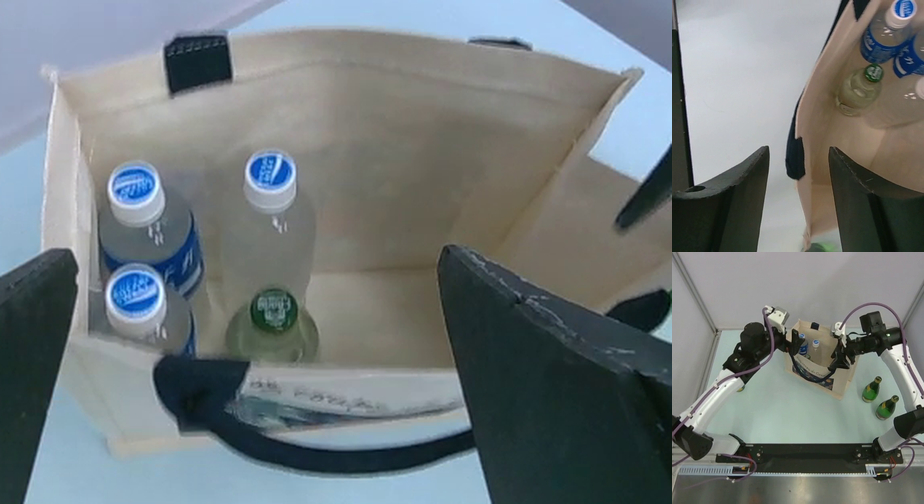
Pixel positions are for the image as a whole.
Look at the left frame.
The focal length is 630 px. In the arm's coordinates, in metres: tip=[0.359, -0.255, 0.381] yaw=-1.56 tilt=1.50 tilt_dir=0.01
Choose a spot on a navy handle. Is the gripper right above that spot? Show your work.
Navy handle: pixel (225, 394)
Spot straight below the gripper: (261, 460)
Gap right in the picture ≈ -0.015 m
Gap up in the picture ≈ 0.011 m
Picture right, in the arm's axes = (cos(yaw), sin(yaw)) = (cos(-1.56), sin(-1.56)) = (0.011, -1.000)
Picture up, in the arm's axes = (-sin(yaw), cos(yaw)) = (1.000, 0.011)
Move = gap right × picture right + gap up × picture up = -0.015 × (0.011, -1.000) + 0.011 × (1.000, 0.011) = (0.011, 0.015) m
Goal = tip + move = (0.359, -0.255) + (0.011, 0.015) = (0.370, -0.240) m
Length of the move = √(0.011² + 0.015²) = 0.019 m
Lined up (within 0.02 m)? 0.019 < 0.02, so yes
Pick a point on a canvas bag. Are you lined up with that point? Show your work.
Canvas bag: pixel (418, 135)
Spot straight below the gripper: (261, 460)
Gap right in the picture ≈ 0.107 m
Gap up in the picture ≈ 0.200 m
Picture right, in the arm's axes = (cos(yaw), sin(yaw)) = (cos(-1.56), sin(-1.56)) = (0.011, -1.000)
Picture up, in the arm's axes = (-sin(yaw), cos(yaw)) = (1.000, 0.011)
Move = gap right × picture right + gap up × picture up = 0.107 × (0.011, -1.000) + 0.200 × (1.000, 0.011) = (0.201, -0.105) m
Goal = tip + move = (0.359, -0.255) + (0.201, -0.105) = (0.560, -0.360) m
Length of the move = √(0.201² + (-0.105)²) = 0.227 m
Lined up (within 0.02 m)? 0.227 ≥ 0.02, so no
